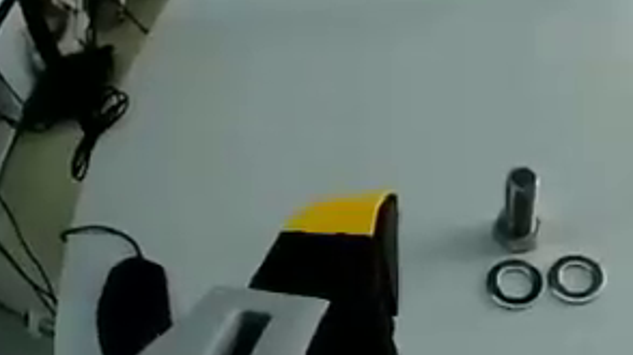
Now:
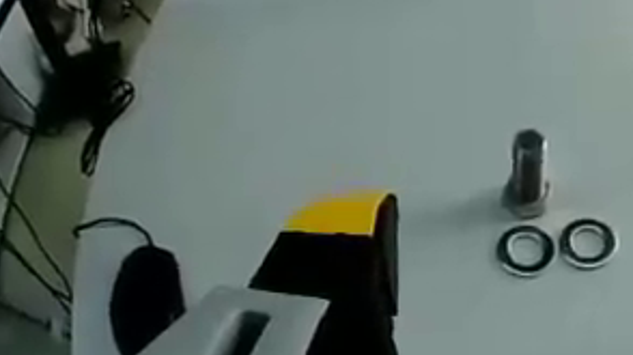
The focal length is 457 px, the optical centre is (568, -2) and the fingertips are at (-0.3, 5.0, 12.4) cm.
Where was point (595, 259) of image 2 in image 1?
[583, 294]
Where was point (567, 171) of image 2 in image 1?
[557, 207]
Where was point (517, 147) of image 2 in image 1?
[510, 183]
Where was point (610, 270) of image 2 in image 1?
[598, 304]
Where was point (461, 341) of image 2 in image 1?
out of view
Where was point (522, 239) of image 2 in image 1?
[511, 272]
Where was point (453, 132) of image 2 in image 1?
[446, 163]
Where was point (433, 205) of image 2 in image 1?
[426, 233]
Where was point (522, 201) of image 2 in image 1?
[513, 235]
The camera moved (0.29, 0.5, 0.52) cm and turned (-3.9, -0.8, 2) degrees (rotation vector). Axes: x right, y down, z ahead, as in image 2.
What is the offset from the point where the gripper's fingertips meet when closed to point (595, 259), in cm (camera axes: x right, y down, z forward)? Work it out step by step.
Same point in image 1: (583, 294)
Lens distortion: too large to triangulate
Depth ≈ 25.0 cm
Right of the camera ≈ 1.7 cm
Down from the camera ≈ 16.2 cm
From the fingertips = (right, down, depth) - fingertips = (1.7, 16.2, 25.0) - (-0.3, 5.0, 12.4) = (2.0, 11.2, 12.6) cm
Between the fingers? no
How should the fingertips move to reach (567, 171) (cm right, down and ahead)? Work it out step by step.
Same point in image 1: (557, 207)
Lens distortion: too large to triangulate
Depth ≈ 30.7 cm
Right of the camera ≈ -0.1 cm
Down from the camera ≈ 12.2 cm
From the fingertips = (right, down, depth) - fingertips = (-0.1, 12.2, 30.7) - (-0.3, 5.0, 12.4) = (0.2, 7.2, 18.3) cm
Between the fingers? no
